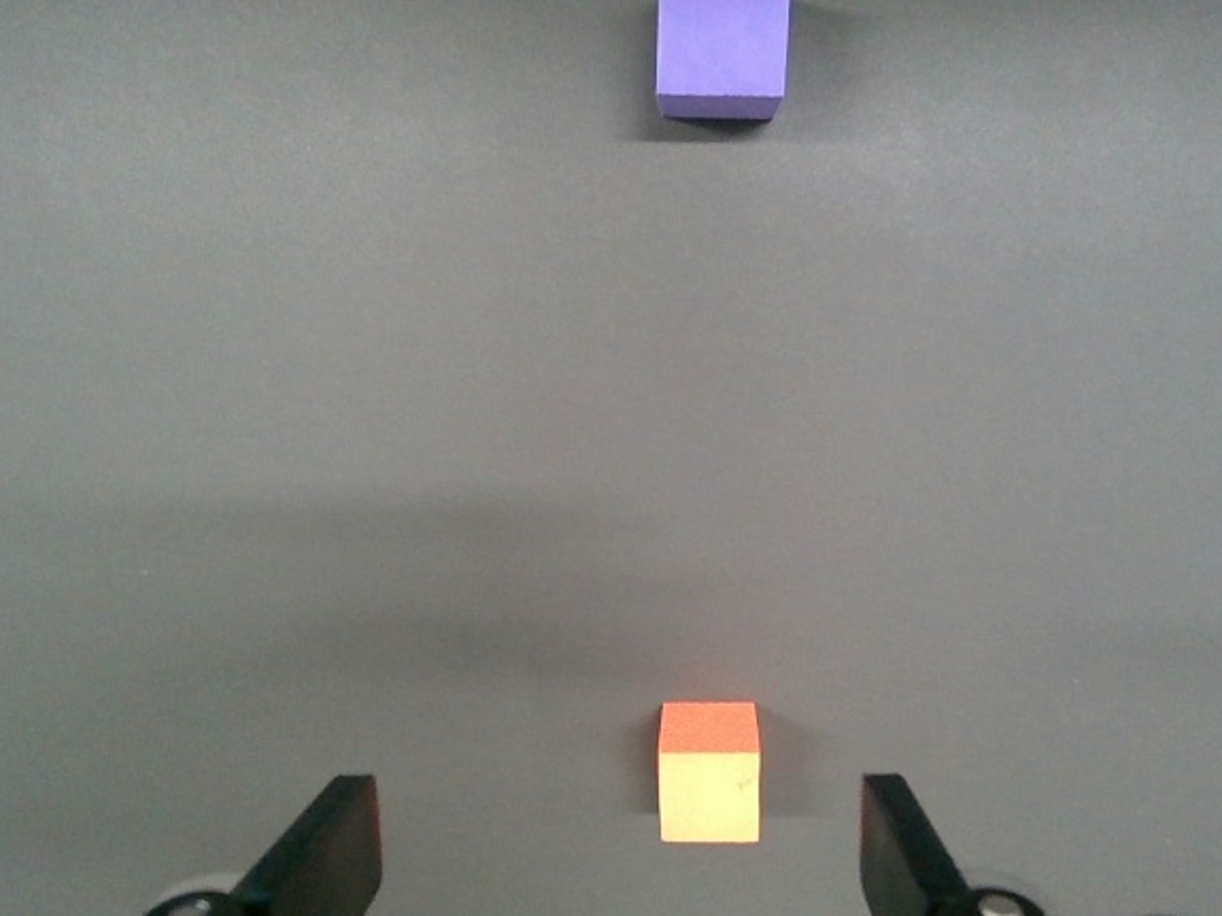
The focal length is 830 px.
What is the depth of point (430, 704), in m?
0.553
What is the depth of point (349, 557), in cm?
52.7
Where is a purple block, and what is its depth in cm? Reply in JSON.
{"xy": [721, 47], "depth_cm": 38.2}
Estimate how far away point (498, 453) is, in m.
0.502
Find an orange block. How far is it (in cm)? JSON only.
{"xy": [706, 742], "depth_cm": 49.3}
